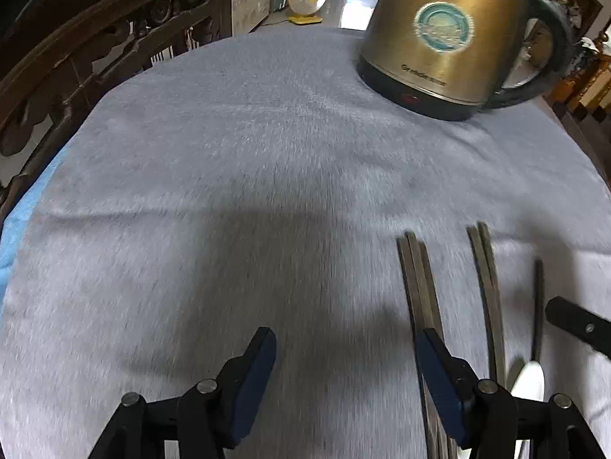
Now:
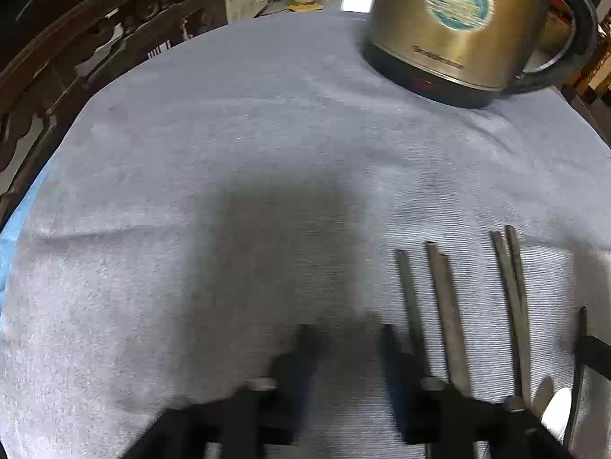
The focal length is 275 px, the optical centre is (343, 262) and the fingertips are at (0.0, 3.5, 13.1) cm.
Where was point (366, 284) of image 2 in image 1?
[354, 264]
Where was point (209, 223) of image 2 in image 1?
[219, 209]
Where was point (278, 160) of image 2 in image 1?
[280, 159]
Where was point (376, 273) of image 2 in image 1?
[363, 257]
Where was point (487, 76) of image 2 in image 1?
[468, 92]
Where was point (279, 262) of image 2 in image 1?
[278, 244]
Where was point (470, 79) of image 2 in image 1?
[452, 94]
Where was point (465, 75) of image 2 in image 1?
[448, 91]
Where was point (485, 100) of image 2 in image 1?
[466, 114]
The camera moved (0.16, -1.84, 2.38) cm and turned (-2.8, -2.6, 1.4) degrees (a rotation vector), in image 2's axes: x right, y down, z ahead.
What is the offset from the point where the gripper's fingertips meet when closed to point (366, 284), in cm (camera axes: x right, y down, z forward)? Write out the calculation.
Match in image 1: (354, 264)
Lens distortion: small
Corrected for the turn = (354, 264) rotated by (2.8, 2.6, -1.4) degrees = (366, 250)
Disparity in y = 250 - 284 = -34 px
Pixels from centre = 250 - 262 = -12 px
Depth = (focal length · move down - pixels from centre · move ahead) / disparity = (275 · (-1.84) - (-12) · 2.38) / (-34) = (-506 - (-28.56)) / (-34) = -477.44 / (-34) = 14.0 cm
Right of the camera = (x - centre x) · depth / focal length = (366 - 343) · 14.0 / 275 = 1.2 cm
Down from the camera = (y - centre y) · depth / focal length = (284 - 262) · 14.0 / 275 = 1.1 cm
From the fingertips = (right, down, depth) - fingertips = (1.2, 1.1, 14.0) - (0.0, 3.5, 13.1) = (1.2, -2.4, 0.9) cm
Between the fingers? no
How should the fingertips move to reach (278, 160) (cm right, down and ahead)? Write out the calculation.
Match in image 1: (280, 159)
Lens distortion: small
Corrected for the turn = (280, 159) rotated by (2.8, 2.6, -1.4) degrees = (289, 146)
Disparity in y = 146 - 160 = -14 px
Pixels from centre = 146 - 262 = -116 px
Depth = (focal length · move down - pixels from centre · move ahead) / disparity = (275 · (-1.84) - (-116) · 2.38) / (-14) = (-506 - (-276.08)) / (-14) = -229.92 / (-14) = 16.4 cm
Right of the camera ≈ -4.2 cm
Down from the camera ≈ -6.6 cm
From the fingertips = (right, down, depth) - fingertips = (-4.2, -6.6, 16.4) - (0.0, 3.5, 13.1) = (-4.2, -10.1, 3.3) cm
Between the fingers? no
